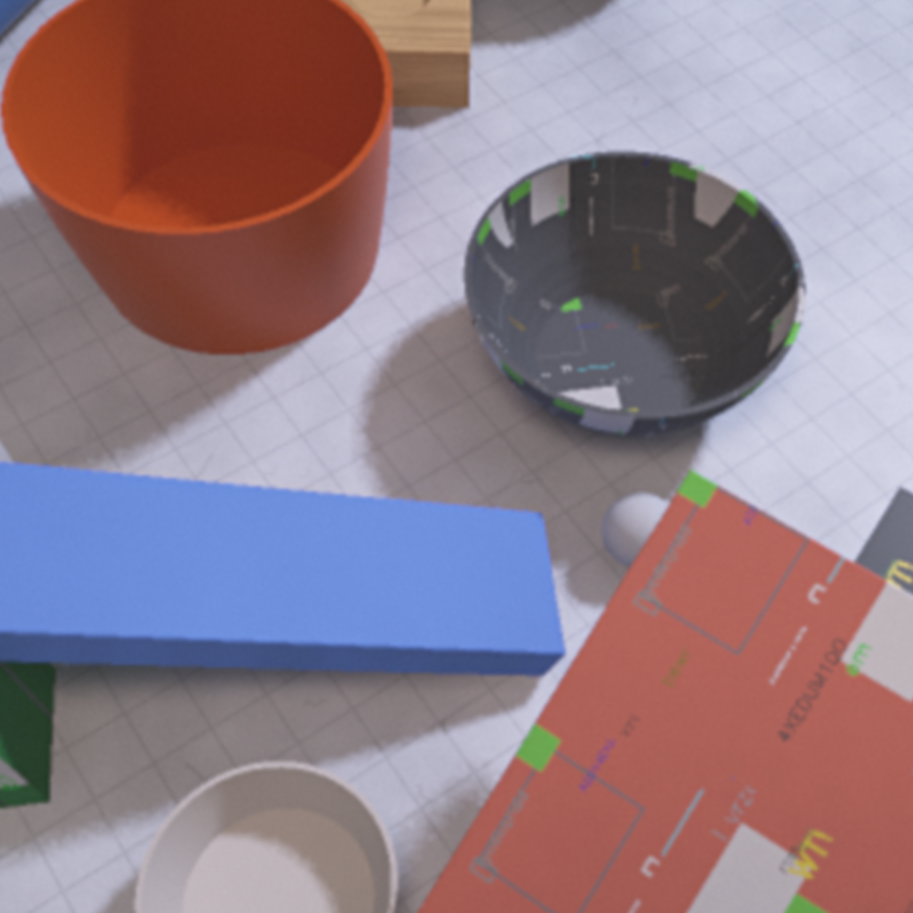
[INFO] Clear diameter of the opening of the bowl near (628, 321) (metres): 0.107m
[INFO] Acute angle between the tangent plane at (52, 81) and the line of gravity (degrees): 6 degrees
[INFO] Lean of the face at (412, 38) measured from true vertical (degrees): 88 degrees
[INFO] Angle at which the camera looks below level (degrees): 57 degrees
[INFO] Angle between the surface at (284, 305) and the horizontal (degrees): 81 degrees
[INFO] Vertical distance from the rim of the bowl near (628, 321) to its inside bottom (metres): 0.043m
